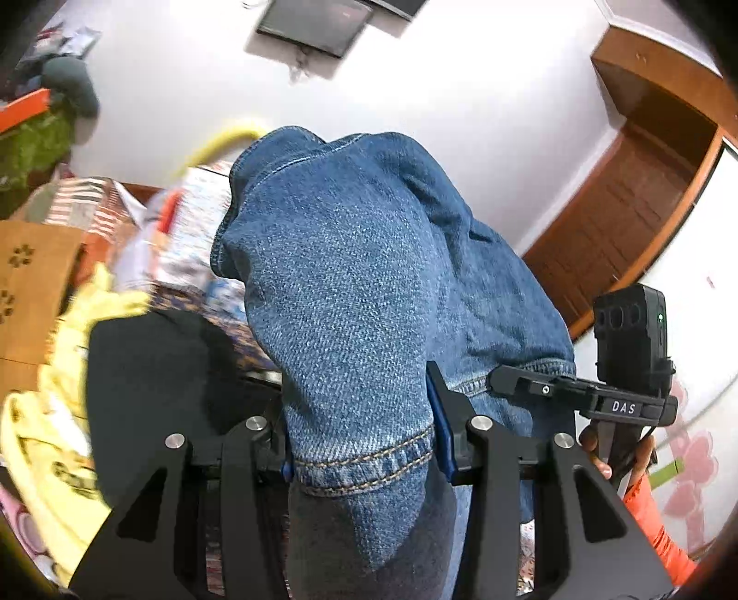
shallower of the spot at (384, 261) and the black garment seen at (157, 369) - the spot at (384, 261)
the spot at (179, 237) depth - 16 inches
the spot at (328, 123) to the spot at (288, 114) dist - 8 inches
